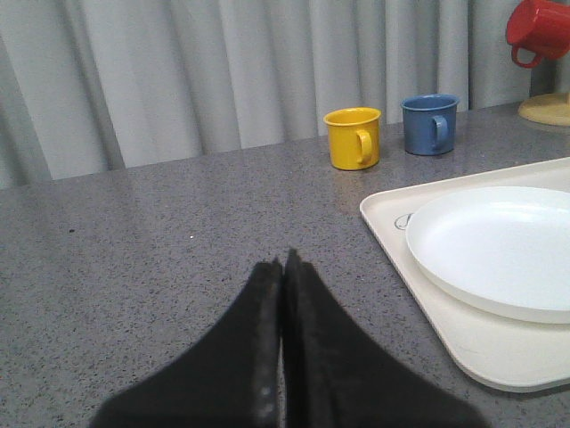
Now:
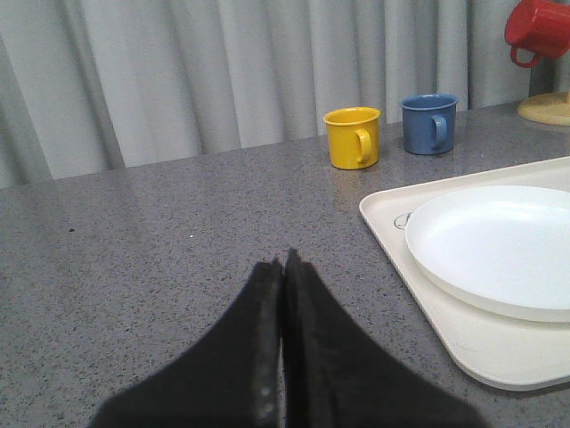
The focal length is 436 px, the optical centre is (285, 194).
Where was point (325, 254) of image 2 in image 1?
[325, 255]
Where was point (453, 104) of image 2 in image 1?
[454, 105]
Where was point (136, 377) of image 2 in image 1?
[136, 378]
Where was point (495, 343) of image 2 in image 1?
[496, 345]
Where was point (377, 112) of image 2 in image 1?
[377, 113]
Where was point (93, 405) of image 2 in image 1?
[92, 406]
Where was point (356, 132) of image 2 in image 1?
[357, 132]
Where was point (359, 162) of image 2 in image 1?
[359, 163]
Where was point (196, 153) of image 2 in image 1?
[196, 154]
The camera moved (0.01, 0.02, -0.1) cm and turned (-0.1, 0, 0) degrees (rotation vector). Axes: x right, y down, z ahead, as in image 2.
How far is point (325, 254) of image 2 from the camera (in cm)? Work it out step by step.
Match in image 1: (325, 255)
Lens distortion: small
With the camera's turn undone = (325, 255) rotated by (0.1, 0, 0) degrees = (325, 254)
Disparity in x = 325 − 325 = 0 px, too small to triangulate
Estimated depth ≈ 41.7 cm
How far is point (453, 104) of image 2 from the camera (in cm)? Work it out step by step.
Match in image 1: (454, 105)
Lens distortion: small
With the camera's turn undone = (454, 105) rotated by (0.1, 0, 0) degrees = (454, 104)
Disparity in x = 454 − 453 = 1 px, too small to triangulate
Estimated depth ≈ 58.4 cm
